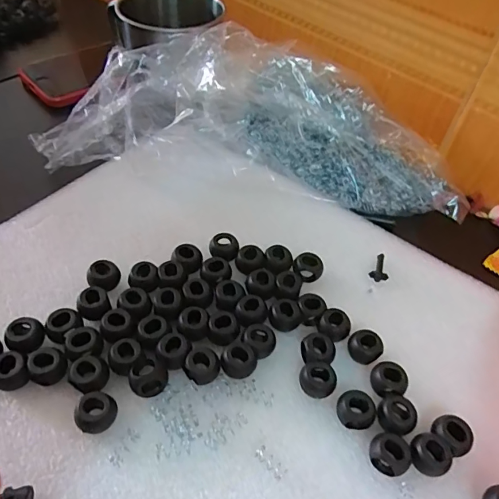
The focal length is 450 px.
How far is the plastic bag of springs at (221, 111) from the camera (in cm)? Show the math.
Endpoints: (30, 136), (465, 197)
True size ≈ 31.0 cm
Size in the image = sqrt((465 - 30)^2 + (197 - 136)^2) = 439 px
Depth = focal length * true size / size in the image = 450 * 31.0 / 439 = 31.8 cm
